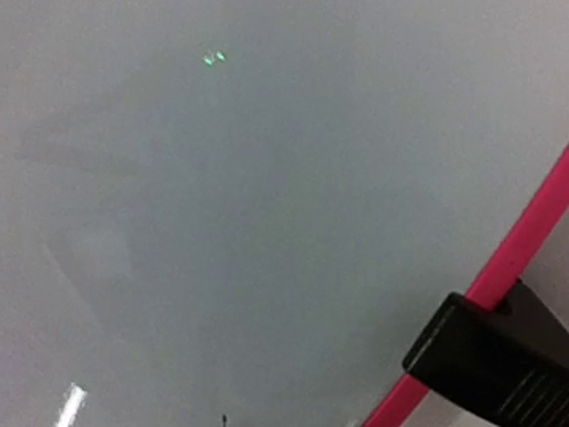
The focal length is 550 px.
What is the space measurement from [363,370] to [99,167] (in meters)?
0.05

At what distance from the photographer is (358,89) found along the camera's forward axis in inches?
2.85

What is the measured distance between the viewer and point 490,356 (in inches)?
2.70

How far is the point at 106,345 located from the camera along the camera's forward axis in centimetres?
8.5

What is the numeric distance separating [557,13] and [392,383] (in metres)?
0.06

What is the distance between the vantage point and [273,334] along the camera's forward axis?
0.08 m

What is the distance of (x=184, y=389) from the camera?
0.286 feet

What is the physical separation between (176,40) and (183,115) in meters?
0.01

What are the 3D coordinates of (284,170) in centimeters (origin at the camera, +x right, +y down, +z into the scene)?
(0.0, -0.6, 7.6)

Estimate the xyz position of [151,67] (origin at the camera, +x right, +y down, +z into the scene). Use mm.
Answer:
(-18, -20, 71)

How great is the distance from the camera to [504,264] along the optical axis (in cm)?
7.9

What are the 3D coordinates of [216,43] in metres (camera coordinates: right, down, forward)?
(-0.009, -0.022, 0.070)

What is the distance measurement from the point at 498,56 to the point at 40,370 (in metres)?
0.09

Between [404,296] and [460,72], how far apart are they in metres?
0.03

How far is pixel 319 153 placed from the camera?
7.5 cm

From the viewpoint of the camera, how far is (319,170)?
0.08 meters

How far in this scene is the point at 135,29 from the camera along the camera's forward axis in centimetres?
6.9
